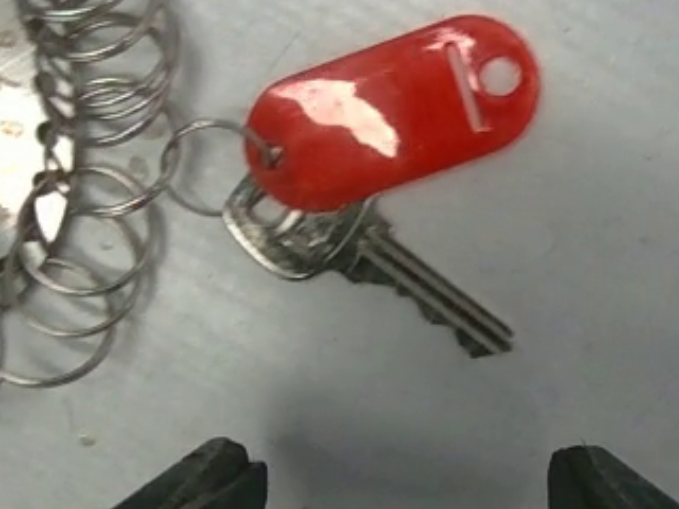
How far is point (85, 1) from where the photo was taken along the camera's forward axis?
15.7 centimetres

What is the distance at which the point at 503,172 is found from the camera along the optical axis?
0.15m

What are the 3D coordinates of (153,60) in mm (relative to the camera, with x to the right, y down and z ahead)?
(-30, -31, 157)

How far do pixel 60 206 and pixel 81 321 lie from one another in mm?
20

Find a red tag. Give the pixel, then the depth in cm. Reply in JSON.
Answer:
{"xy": [389, 111], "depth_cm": 15.0}

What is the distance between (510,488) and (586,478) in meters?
0.04

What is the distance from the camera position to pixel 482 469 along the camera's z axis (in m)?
0.16

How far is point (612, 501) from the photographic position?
0.343 feet

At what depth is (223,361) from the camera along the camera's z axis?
162 millimetres

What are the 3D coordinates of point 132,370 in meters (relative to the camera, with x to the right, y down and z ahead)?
(-0.036, 0.021, 0.165)

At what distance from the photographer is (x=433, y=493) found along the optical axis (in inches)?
6.33

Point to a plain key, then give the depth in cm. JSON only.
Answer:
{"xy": [419, 293], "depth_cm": 15.5}

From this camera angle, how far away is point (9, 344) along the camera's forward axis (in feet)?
0.55

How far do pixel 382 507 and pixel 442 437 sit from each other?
0.056 ft

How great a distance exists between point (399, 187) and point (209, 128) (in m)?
0.03

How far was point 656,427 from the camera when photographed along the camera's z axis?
0.15 meters
